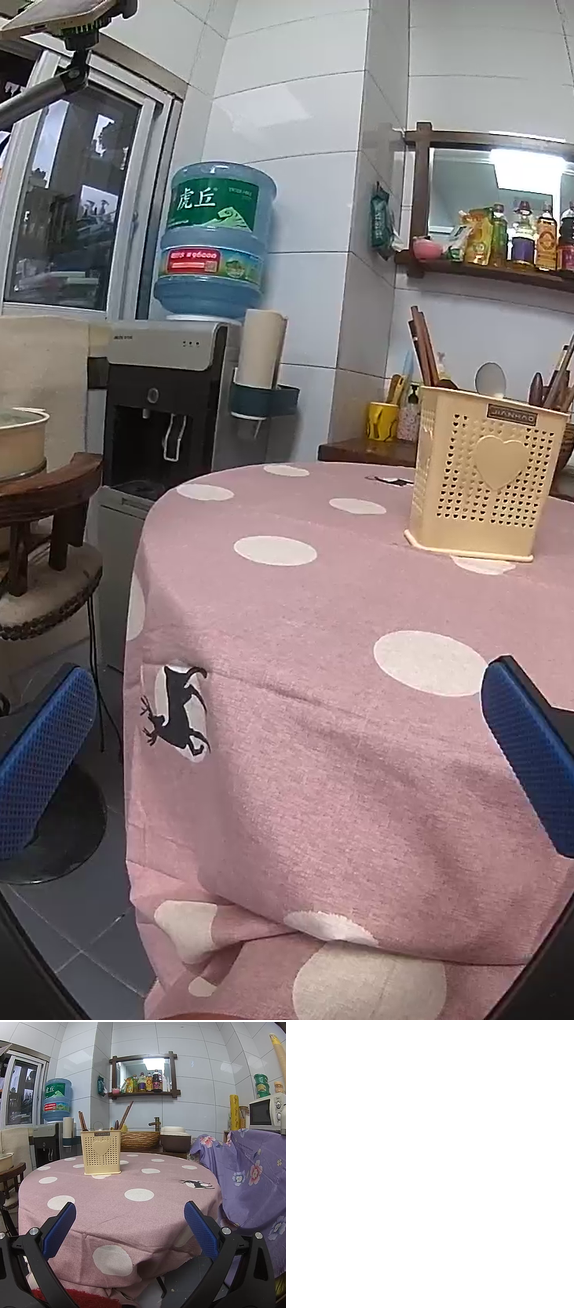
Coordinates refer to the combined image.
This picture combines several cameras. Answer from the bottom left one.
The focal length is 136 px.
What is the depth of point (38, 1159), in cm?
102.3
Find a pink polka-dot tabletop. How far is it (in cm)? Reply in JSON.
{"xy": [138, 1194], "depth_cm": 32.9}
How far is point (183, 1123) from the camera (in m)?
1.282
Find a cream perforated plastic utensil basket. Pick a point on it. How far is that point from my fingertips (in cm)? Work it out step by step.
Where the fingertips would meet: pixel (131, 1201), depth ~ 12.9 cm
Cream perforated plastic utensil basket: pixel (100, 1152), depth ~ 45.5 cm
Ahead = object depth - fingertip depth = 45.5 - 12.9 = 32.6 cm
Right of the fingertips ~ -10.1 cm
Down from the fingertips ~ -7.6 cm
Distance = sqrt(ahead**2 + right**2 + down**2) = sqrt(32.6**2 + (-10.1)**2 + (-7.6)**2) = 35.0 cm
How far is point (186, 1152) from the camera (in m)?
0.911
